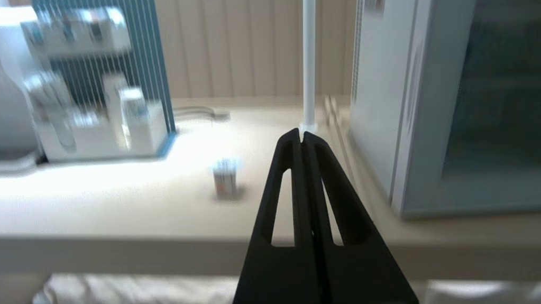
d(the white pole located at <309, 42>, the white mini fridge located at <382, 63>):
31cm
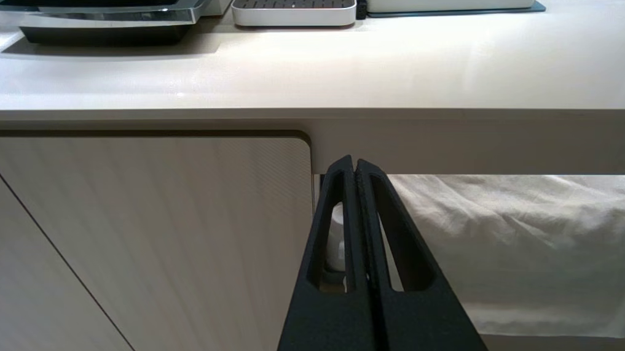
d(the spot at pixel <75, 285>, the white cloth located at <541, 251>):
86cm
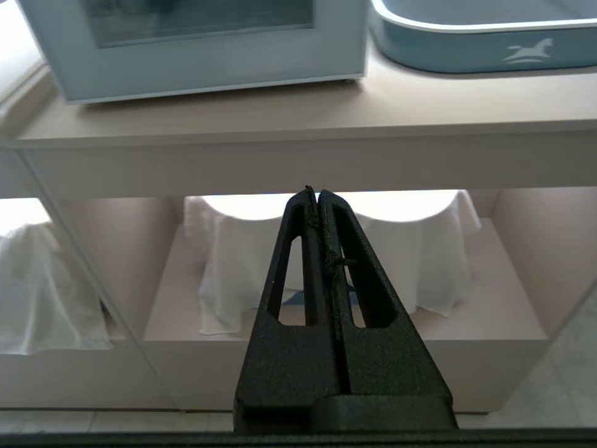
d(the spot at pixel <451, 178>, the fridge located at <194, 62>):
35cm
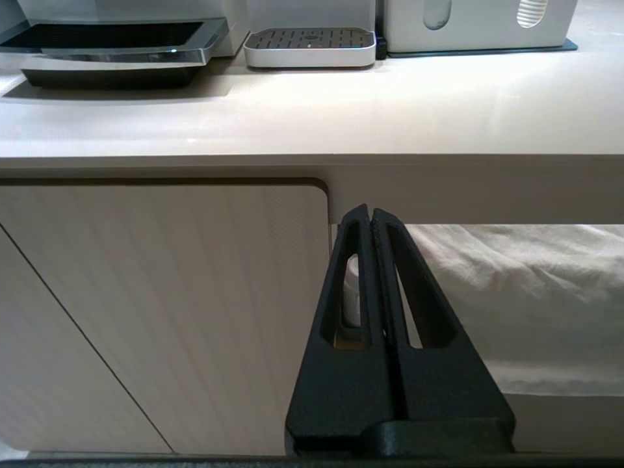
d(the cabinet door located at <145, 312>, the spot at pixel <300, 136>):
37cm
